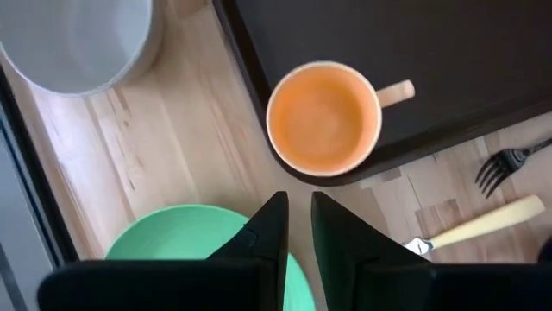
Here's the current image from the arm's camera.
> For the fingers to point straight at the tray @ column 468, row 47, how much horizontal and vertical travel is needed? Give it in m.
right 0.179 m / up 0.064 m
> Say how far the tool tip is from the fork @ column 504, row 163. Give it in m.
0.276 m
> If the jaws kept going straight ahead, would they pass within 0.019 m of the cup @ column 326, row 104?
no
> Forward distance along the approach axis, fingertips to the white bowl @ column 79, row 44? Give it in m.
0.256 m
> Approach-axis distance from fingertips to the tray @ column 468, row 47, please. Give it in m.
0.200 m
> Can you confirm the white bowl lies to the right of the end effector?
no
> How far vertically does the white bowl sit from the gripper's forward line, in the gripper's own frame? Give it in m.
up 0.070 m
